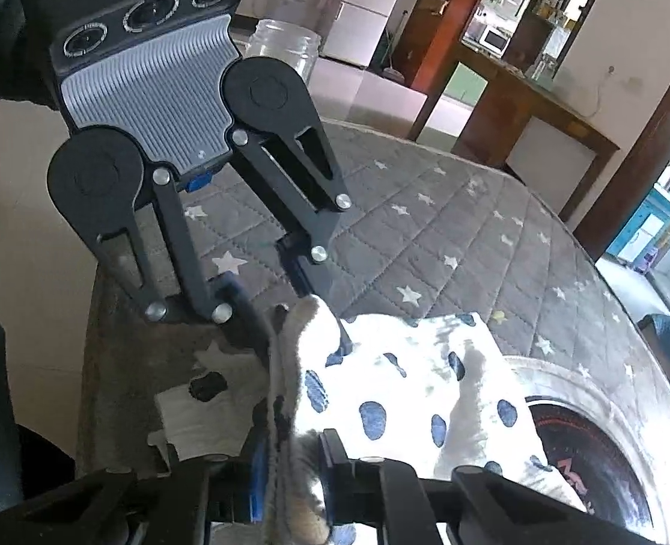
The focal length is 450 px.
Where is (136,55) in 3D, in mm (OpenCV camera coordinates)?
(-83, -98, 166)

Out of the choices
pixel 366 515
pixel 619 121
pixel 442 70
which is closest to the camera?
pixel 366 515

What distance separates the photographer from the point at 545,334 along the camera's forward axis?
460mm

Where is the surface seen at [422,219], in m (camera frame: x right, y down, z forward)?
(0.105, -0.064, 0.530)

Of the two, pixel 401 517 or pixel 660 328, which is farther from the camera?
pixel 660 328

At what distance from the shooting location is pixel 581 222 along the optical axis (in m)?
2.353

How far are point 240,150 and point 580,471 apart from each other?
37.6cm

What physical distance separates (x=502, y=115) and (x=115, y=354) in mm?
3054

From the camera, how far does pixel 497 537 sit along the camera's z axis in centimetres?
6.0

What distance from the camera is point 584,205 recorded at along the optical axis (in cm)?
232.4

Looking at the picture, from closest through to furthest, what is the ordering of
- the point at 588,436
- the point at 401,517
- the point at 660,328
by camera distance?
the point at 401,517 < the point at 588,436 < the point at 660,328

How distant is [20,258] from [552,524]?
132.9 centimetres

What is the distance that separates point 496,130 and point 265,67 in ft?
9.804

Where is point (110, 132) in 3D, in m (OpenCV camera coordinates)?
(-0.093, -0.062, 0.167)

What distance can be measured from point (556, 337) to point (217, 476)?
470 millimetres

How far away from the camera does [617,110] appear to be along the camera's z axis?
6.871 ft

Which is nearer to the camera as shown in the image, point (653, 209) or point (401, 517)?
point (401, 517)

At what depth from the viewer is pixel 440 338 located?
0.286m

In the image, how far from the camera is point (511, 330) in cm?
43.5

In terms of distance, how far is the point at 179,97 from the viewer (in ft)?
0.590

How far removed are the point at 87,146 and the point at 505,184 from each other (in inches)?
29.90

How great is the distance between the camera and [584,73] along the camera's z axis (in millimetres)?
2293

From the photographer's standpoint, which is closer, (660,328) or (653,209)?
(660,328)
